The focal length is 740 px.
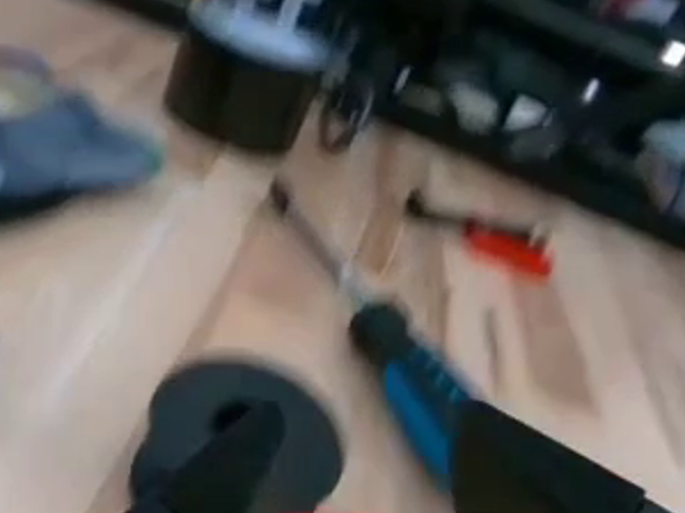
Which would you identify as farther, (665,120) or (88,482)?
(665,120)

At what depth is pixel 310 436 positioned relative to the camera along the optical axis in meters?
0.26

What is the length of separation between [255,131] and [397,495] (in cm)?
30.7

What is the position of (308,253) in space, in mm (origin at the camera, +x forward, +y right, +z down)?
(450, -22, -2)

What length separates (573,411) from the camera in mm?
419

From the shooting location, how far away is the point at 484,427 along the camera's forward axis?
0.09m

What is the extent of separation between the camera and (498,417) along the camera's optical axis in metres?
0.10

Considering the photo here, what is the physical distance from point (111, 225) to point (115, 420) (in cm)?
14.3

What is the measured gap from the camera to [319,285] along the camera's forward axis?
0.42 metres

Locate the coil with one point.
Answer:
(234, 420)

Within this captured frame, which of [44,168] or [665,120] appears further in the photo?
[665,120]

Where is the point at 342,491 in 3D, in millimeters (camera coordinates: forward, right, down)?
(293, -1, 94)

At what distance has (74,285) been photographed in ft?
1.09

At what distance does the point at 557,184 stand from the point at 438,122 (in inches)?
5.24

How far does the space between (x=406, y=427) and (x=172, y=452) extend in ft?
0.43

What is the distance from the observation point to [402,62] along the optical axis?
0.70 metres

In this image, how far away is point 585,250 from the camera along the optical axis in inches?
25.86

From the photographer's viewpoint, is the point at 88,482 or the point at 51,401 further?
the point at 51,401
